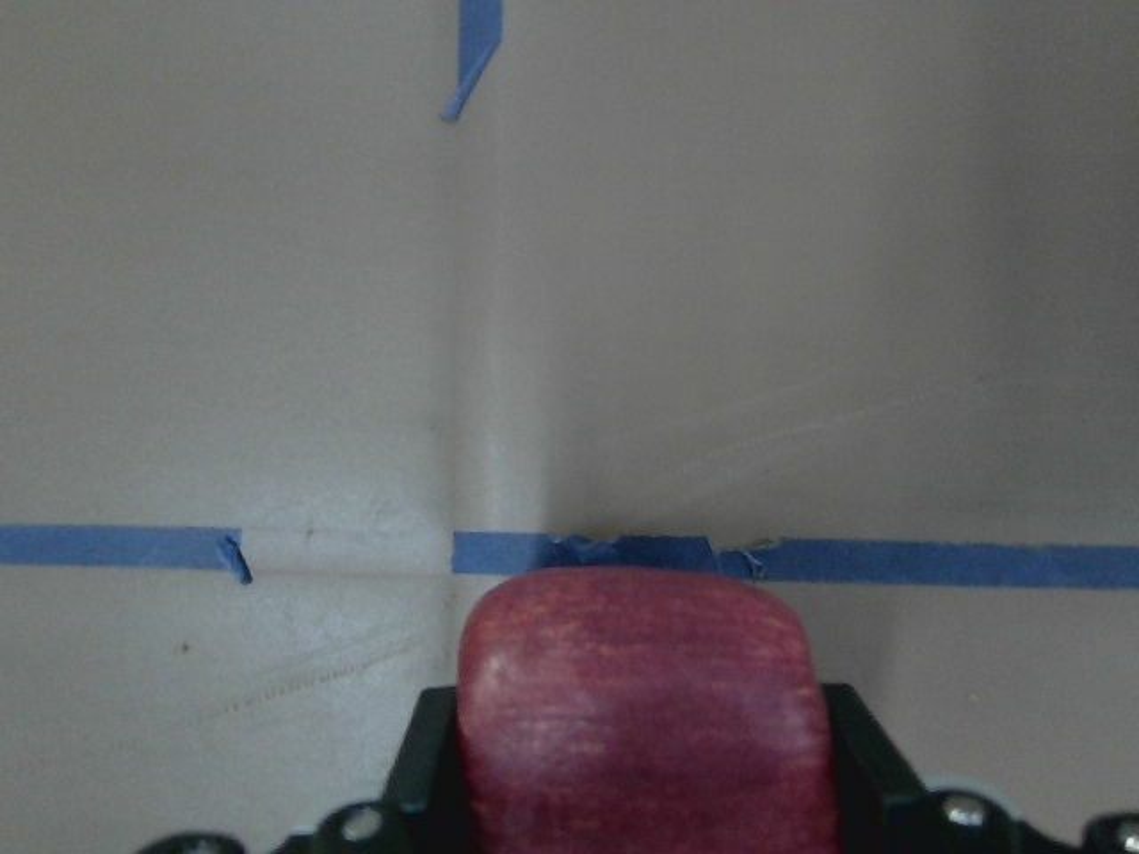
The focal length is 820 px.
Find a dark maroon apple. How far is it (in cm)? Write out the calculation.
Position in the image: (643, 712)
Edges: (458, 710), (824, 710)
Span in the image = 824 − 458 = 366 px
True span ≈ 6.1 cm
Depth = focal length × true span / span in the image = 820 × 6.1 / 366 = 13.7 cm
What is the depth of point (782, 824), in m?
0.128
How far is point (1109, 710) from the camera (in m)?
0.188
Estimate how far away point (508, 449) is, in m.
0.193
